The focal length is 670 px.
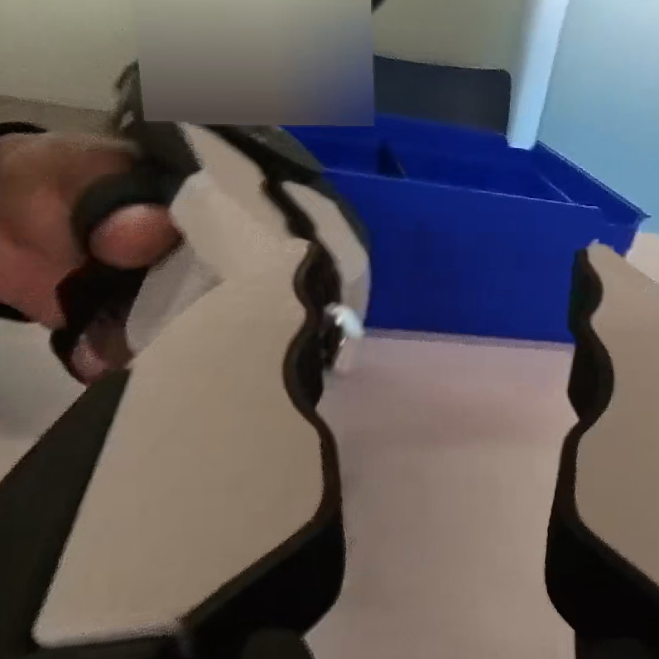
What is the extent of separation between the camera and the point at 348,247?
22.6 centimetres

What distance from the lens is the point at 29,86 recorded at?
130.8cm

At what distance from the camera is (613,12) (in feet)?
3.461

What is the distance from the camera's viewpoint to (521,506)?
0.291 meters

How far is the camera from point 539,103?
4.362ft

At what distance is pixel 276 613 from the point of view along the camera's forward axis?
0.074 m

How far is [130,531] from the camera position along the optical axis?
7.5 centimetres

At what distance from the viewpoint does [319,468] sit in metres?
0.081
